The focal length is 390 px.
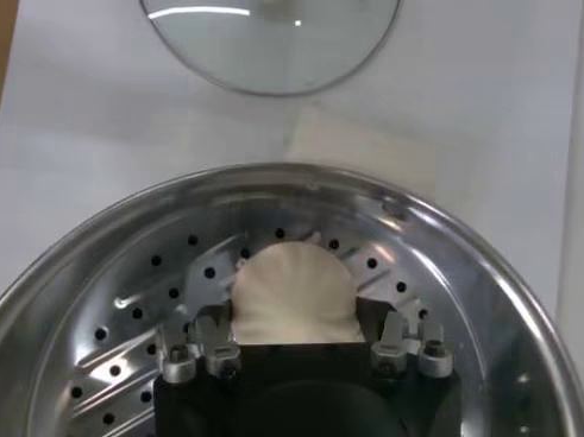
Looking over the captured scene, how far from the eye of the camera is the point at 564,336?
415mm

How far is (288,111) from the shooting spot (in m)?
0.408

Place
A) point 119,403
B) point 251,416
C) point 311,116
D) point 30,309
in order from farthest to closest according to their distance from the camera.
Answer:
point 311,116
point 119,403
point 30,309
point 251,416

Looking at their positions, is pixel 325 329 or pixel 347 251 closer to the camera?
pixel 325 329

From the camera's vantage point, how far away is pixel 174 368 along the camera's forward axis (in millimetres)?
141

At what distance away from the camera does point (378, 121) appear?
418mm

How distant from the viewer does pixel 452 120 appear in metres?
0.427

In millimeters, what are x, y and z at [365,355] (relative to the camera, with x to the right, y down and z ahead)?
(30, 56, 158)

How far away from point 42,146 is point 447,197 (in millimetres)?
415

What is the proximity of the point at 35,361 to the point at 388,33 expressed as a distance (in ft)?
1.405

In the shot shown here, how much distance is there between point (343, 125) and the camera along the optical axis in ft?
1.354

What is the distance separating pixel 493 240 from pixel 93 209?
41.1 cm

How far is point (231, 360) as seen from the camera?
147mm

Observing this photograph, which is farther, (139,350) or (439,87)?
(439,87)

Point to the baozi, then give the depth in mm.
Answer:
[293, 291], 232 mm

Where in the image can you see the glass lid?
[271,46]

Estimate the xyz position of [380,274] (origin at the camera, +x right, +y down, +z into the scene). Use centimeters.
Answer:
(5.6, 3.6, 24.9)

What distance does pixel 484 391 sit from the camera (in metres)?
0.229

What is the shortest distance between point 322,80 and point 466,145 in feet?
0.559
